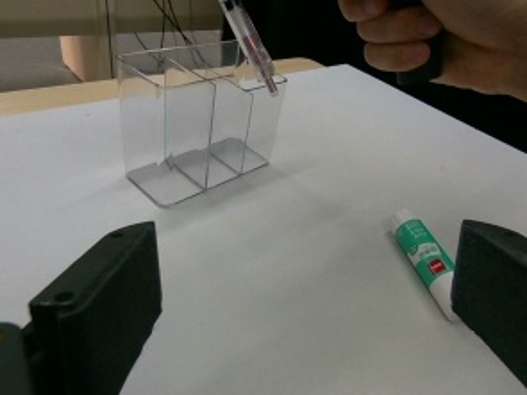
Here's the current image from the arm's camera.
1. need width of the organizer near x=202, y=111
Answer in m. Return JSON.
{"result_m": 0.133}
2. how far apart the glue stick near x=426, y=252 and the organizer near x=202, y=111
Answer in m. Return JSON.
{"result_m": 0.194}
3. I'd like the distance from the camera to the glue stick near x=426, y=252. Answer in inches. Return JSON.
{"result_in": 11.4}
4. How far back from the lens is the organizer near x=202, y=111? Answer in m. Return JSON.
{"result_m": 0.278}
